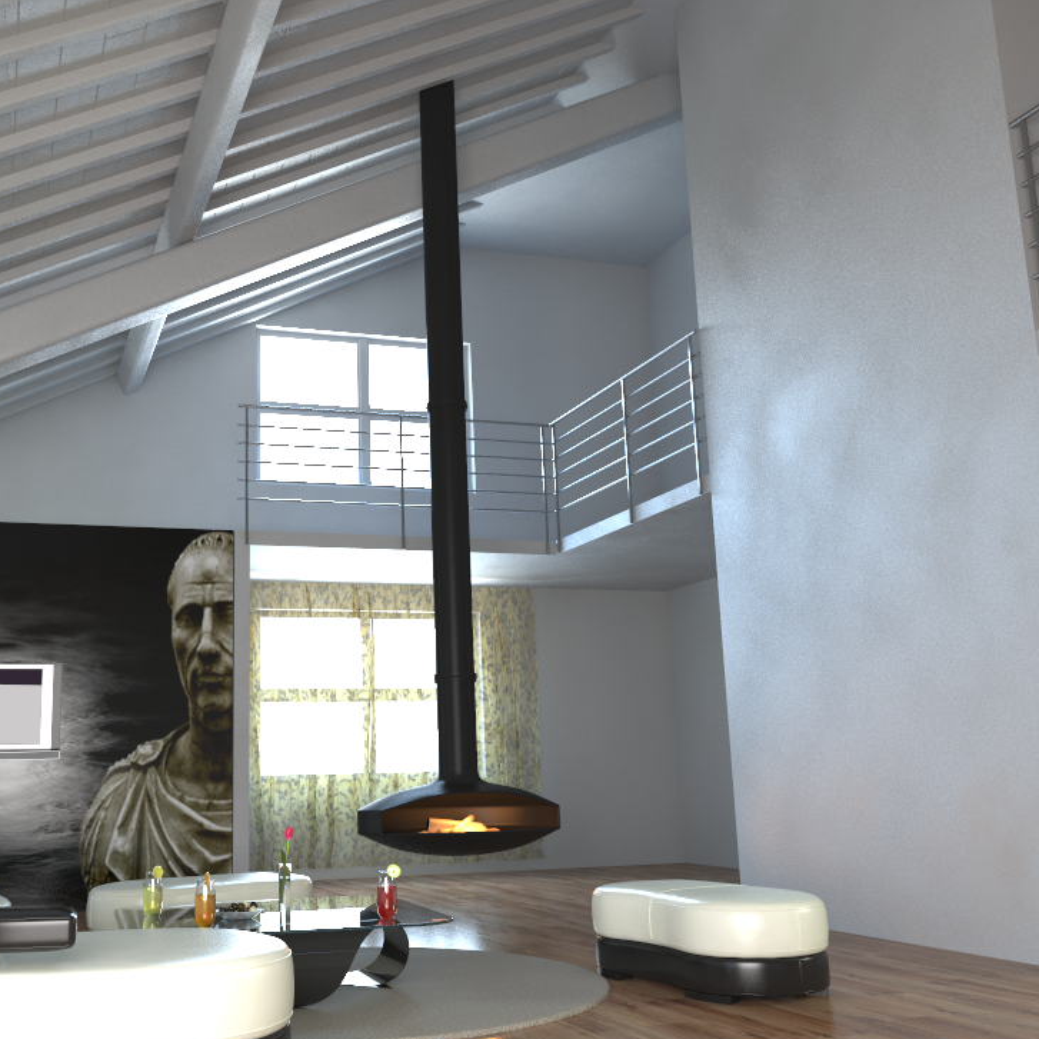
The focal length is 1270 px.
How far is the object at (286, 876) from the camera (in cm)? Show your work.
Edges: (286, 826), (283, 916)
Real size ≈ 35.8 cm
Size in pixels = √((286 - 283)² + (916 - 826)²) = 90 px
Distance = focal length × real size / size in pixels = 1270 × 35.8 / 90 = 505.2 cm
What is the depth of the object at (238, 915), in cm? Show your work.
Edges: (216, 912), (261, 913)
Real size ≈ 17.0 cm
Size in pixels = √((261 - 216)² + (913 - 912)²) = 45 px
Distance = focal length × real size / size in pixels = 1270 × 17.0 / 45 = 479.8 cm
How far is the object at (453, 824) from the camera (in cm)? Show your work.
Edges: (426, 831), (487, 828)
Real size ≈ 34.9 cm
Size in pixels = √((487 - 426)² + (831 - 828)²) = 61 px
Distance = focal length × real size / size in pixels = 1270 × 34.9 / 61 = 726.6 cm
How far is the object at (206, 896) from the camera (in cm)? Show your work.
Edges: (205, 872), (204, 927)
Real size ≈ 19.8 cm
Size in pixels = √((205 - 204)² + (927 - 872)²) = 55 px
Distance = focal length × real size / size in pixels = 1270 × 19.8 / 55 = 457.2 cm
